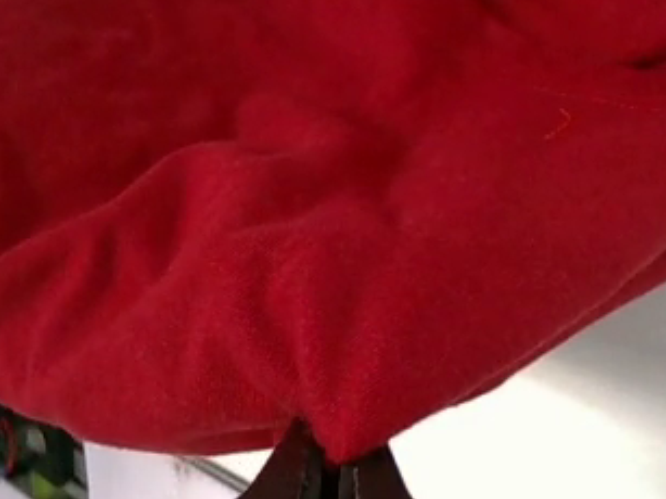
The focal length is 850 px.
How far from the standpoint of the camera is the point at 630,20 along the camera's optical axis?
0.850ft

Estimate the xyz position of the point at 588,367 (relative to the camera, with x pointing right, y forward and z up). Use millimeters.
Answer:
(97, 314, -45)

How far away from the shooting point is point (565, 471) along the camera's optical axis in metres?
0.330

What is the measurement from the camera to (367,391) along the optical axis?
0.438 feet

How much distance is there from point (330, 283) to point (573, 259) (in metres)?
0.056

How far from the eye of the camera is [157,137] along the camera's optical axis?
23.1 cm

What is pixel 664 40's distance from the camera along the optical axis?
255 mm

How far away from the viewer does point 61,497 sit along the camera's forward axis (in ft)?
1.958

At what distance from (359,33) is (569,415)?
16.3 centimetres

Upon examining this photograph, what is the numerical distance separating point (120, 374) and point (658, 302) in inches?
7.95

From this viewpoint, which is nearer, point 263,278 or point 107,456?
point 263,278

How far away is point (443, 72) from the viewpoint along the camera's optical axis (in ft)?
0.865

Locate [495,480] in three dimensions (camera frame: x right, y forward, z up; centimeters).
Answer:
(7.0, 35.3, -9.9)

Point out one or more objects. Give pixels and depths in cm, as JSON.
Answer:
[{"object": "cloth", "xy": [335, 131], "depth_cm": 23.7}]

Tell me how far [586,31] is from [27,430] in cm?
47.4

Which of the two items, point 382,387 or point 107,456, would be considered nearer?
point 382,387

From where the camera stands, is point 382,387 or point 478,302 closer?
point 382,387

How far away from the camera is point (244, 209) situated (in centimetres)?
18.5
